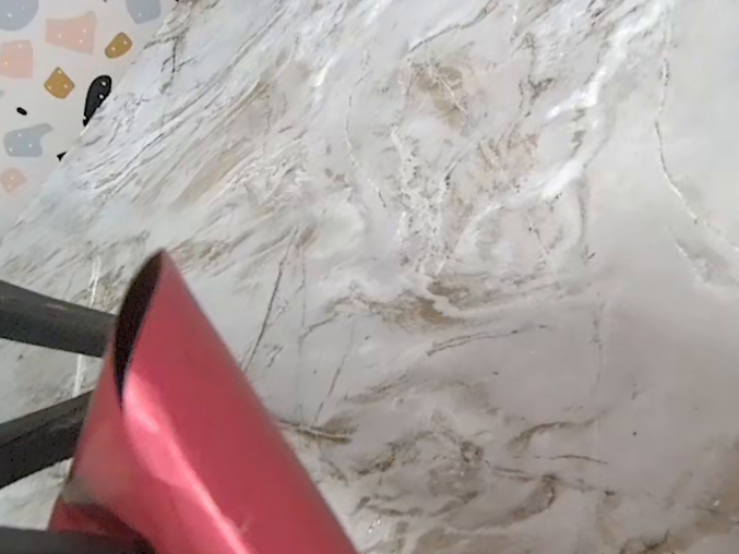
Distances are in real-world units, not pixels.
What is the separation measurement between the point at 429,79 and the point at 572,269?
0.170 m

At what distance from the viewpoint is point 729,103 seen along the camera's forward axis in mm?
281

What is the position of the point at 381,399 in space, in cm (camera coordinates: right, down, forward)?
(0.7, 4.9, 30.8)

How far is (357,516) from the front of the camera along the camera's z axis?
0.926 ft

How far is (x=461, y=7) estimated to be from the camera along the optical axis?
0.436 m

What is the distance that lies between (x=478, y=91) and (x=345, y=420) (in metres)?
0.175

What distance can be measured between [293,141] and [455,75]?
0.111 m

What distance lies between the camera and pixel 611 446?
232 mm

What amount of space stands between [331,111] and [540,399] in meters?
0.250

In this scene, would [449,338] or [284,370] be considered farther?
[284,370]

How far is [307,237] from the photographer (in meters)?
0.402

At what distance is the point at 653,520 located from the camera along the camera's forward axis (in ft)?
0.687

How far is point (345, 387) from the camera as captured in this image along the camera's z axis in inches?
12.76

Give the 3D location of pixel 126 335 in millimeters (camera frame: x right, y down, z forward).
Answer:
(-27, 7, 94)

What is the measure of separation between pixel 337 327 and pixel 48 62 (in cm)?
48.2

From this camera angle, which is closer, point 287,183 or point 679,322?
point 679,322

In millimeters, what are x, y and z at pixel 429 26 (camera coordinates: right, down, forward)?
(40, -134, 445)

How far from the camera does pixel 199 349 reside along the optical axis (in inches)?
3.73

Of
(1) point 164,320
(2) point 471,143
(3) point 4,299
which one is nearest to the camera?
(1) point 164,320

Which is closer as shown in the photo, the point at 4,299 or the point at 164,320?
the point at 164,320

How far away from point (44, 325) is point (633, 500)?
0.169 metres

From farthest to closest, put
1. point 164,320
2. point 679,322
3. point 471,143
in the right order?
point 471,143 → point 679,322 → point 164,320

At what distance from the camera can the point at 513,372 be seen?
10.77 inches
